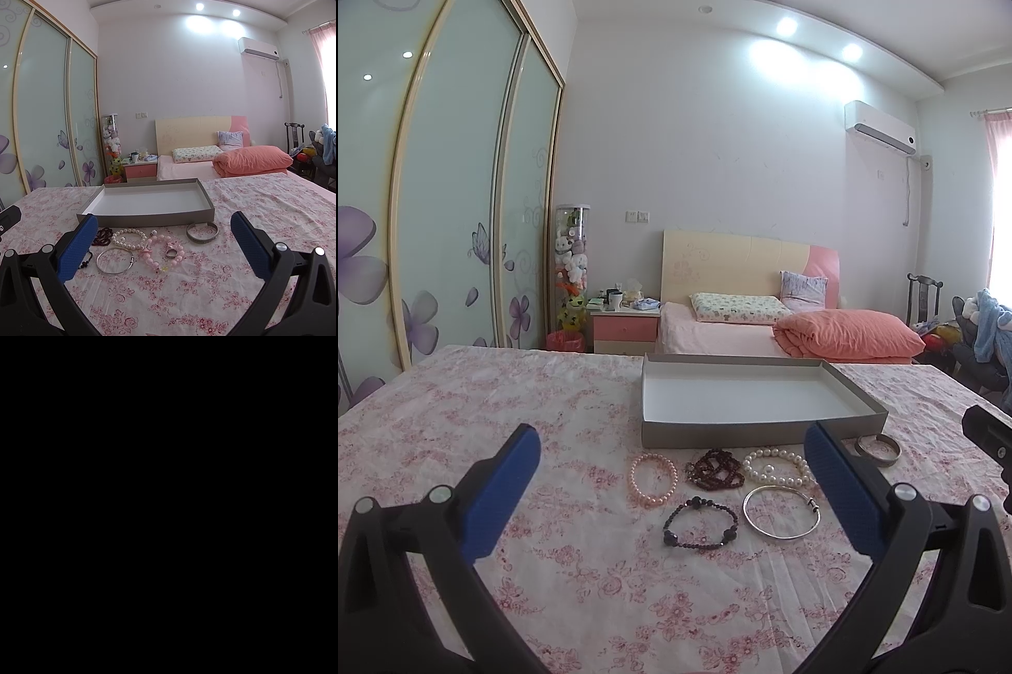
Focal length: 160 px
Estimate how far from the lens the spot at pixel (115, 96) is. In centimetres, please.
221.7 cm
How distant is the spot at pixel (42, 232) from the spot at pixel (115, 44)? In centimetres, please.
283.5 cm
How far is the spot at pixel (154, 293) from me, looking through this camera? In centimetres, please.
17.6 cm
What depth would a depth sensor at the camera report for the spot at pixel (258, 49)? In centimetres, please.
186.1 cm
